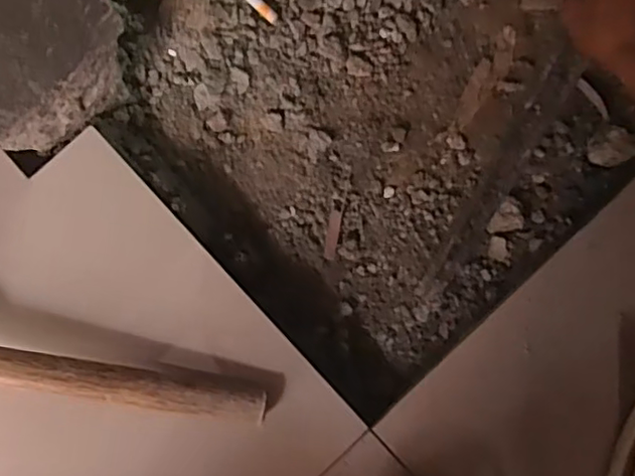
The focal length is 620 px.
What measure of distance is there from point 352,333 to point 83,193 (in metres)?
0.233

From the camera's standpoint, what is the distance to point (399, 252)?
1.647ft

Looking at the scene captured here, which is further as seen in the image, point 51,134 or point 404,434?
point 404,434

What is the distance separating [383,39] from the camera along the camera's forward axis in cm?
49.2

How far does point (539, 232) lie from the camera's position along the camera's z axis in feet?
1.638

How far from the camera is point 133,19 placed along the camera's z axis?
0.465m

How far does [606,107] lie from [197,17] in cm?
32.7

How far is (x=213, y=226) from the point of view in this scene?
459mm

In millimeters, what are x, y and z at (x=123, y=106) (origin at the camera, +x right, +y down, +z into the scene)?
(-150, -102, 461)

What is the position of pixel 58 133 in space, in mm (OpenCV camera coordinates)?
(-183, -74, 418)

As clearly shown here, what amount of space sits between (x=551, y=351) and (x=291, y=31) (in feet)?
1.023

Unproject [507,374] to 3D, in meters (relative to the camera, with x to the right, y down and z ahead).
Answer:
(0.138, 0.099, 0.474)

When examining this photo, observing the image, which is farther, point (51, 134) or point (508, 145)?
point (508, 145)

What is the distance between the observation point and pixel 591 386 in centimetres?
47.9

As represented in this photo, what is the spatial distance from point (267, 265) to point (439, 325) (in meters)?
0.144

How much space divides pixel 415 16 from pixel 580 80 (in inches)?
5.53

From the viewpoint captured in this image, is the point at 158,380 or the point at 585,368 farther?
the point at 585,368

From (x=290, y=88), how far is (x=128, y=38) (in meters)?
0.134

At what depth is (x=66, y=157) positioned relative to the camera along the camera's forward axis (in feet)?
1.401

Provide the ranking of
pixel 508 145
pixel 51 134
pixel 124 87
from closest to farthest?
pixel 51 134 < pixel 124 87 < pixel 508 145

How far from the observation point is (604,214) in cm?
47.7

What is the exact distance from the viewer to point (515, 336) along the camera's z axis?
474 mm

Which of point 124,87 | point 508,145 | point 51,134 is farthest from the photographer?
point 508,145
